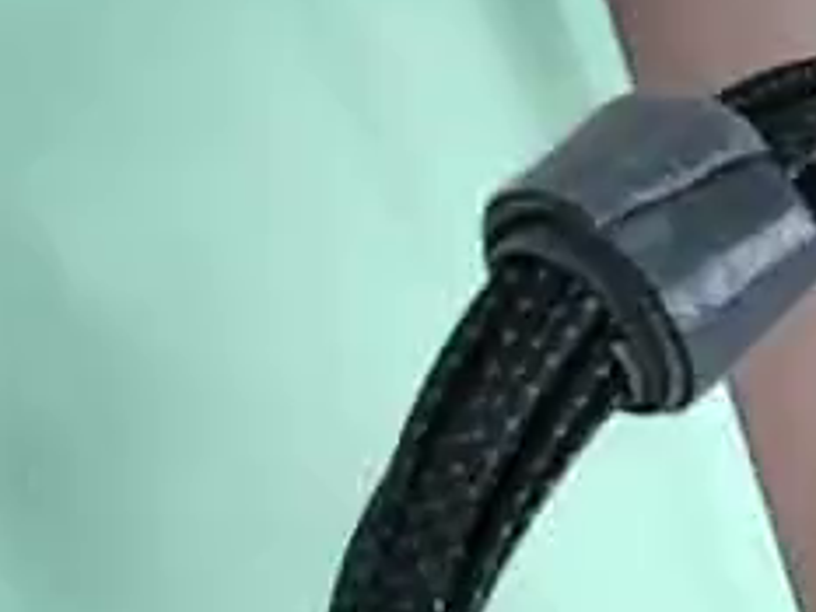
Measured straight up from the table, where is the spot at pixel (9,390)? ~0 centimetres
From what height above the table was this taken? ~40 centimetres
